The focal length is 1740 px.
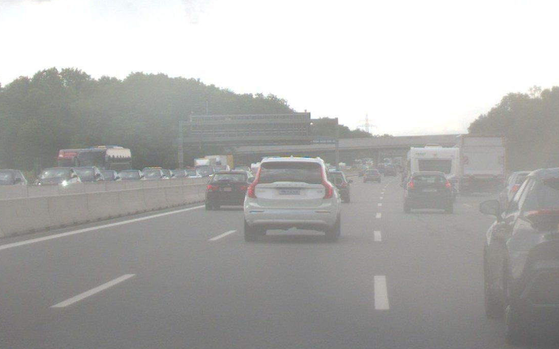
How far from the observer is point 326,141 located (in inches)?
1333

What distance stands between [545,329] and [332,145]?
68.6ft

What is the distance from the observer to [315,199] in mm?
33863

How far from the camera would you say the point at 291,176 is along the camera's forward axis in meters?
33.9

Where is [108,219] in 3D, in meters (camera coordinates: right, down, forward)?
(-4.91, 1.27, 50.25)

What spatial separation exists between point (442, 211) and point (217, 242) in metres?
25.4

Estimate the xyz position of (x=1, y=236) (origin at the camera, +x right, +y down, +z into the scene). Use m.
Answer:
(-5.79, 1.29, 36.56)

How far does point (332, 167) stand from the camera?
3394 centimetres

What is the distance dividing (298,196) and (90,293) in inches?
499

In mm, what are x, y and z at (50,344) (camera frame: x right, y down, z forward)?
(-1987, 1463, 15169)

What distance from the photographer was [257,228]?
34.1 meters

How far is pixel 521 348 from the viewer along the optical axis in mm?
13087

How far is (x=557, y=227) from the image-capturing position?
13093mm

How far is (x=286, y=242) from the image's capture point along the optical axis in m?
33.9

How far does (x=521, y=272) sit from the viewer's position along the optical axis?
13059mm
